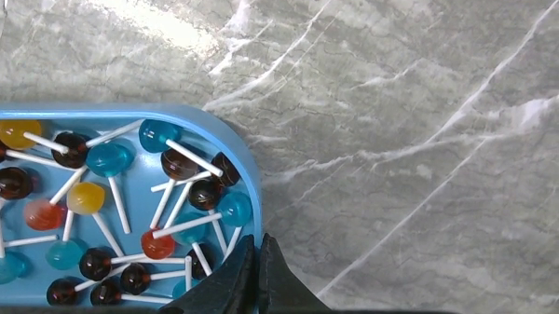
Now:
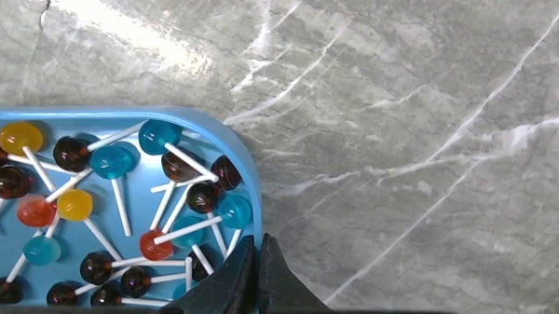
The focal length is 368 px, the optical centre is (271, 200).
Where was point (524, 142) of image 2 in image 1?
[537, 118]
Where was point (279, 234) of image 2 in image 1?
[268, 224]
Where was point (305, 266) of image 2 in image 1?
[296, 256]
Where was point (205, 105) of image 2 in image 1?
[183, 90]
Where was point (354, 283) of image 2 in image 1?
[350, 274]
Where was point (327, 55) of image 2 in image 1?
[313, 29]
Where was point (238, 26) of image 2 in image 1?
[213, 1]
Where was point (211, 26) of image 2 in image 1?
[184, 3]
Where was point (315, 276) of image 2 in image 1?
[308, 267]
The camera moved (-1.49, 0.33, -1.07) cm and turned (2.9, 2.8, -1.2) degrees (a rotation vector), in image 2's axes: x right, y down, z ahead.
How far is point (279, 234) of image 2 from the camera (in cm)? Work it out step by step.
Same point in image 1: (268, 224)
Lens distortion: small
Corrected for the turn = (268, 224) rotated by (-2.9, -2.8, 1.2) degrees = (249, 243)
Parallax in x = 249 - 279 = -30 px
Pixels from centre = 249 - 271 = -22 px
Depth = (focal length × move right - pixels from centre × move ahead) / parallax = (368 × (-1.49) - (-22) × (-1.07)) / (-30) = (-548.32 - 23.54) / (-30) = -571.86 / (-30) = 19.1 cm
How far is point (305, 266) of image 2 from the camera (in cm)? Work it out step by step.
Same point in image 1: (296, 256)
Lens distortion: small
Corrected for the turn = (296, 256) rotated by (-2.9, -2.8, 1.2) degrees = (277, 275)
Parallax in x = 277 - 305 = -28 px
Pixels from centre = 277 - 271 = 6 px
Depth = (focal length × move right - pixels from centre × move ahead) / parallax = (368 × (-1.49) - 6 × (-1.07)) / (-28) = (-548.32 - (-6.42)) / (-28) = -541.9 / (-28) = 19.4 cm
